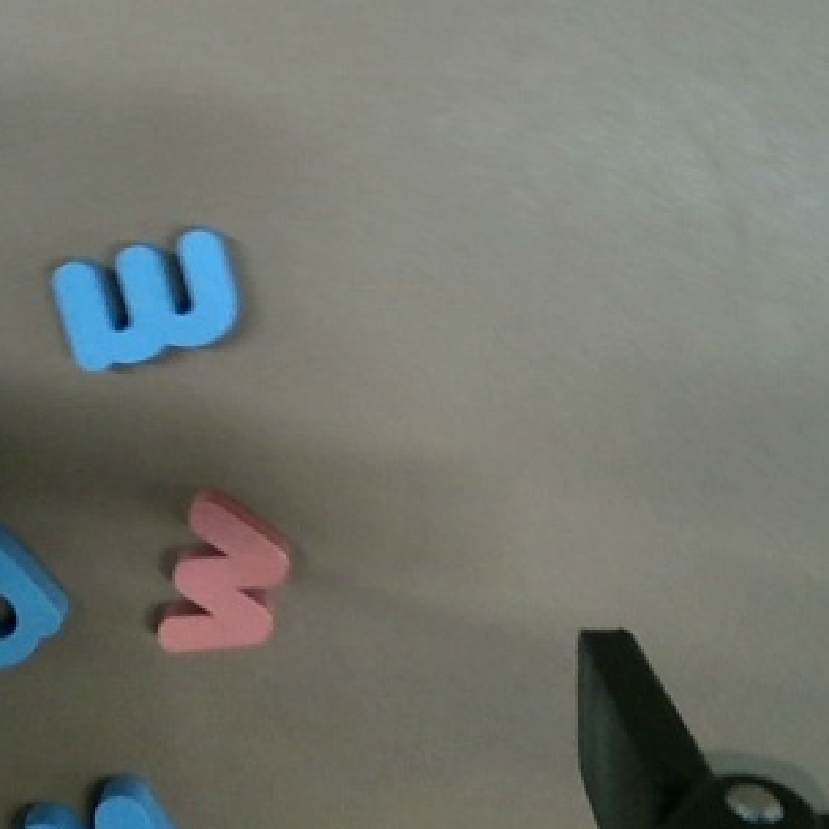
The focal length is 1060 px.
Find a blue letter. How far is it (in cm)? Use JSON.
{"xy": [159, 325], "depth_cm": 22.5}
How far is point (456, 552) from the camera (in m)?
0.239
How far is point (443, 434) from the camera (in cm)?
23.6
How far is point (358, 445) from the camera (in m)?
0.236
